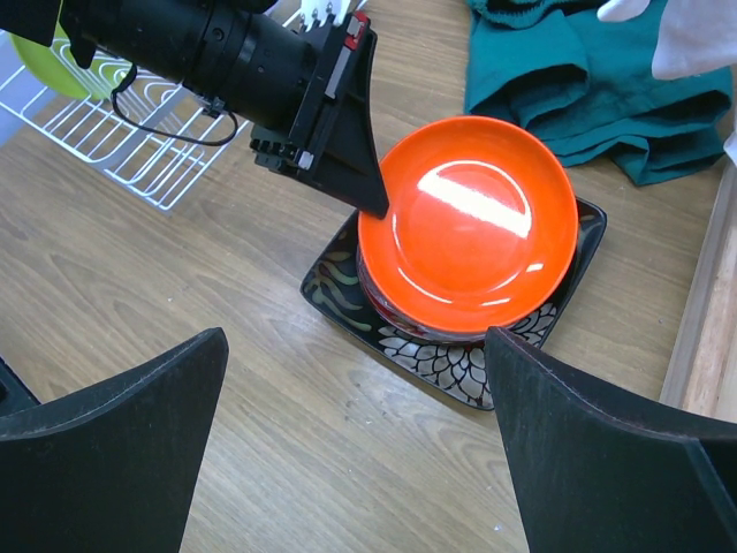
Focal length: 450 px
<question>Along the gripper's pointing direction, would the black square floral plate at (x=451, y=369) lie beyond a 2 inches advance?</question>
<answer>Yep</answer>
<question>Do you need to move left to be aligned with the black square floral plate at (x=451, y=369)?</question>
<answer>Nope</answer>
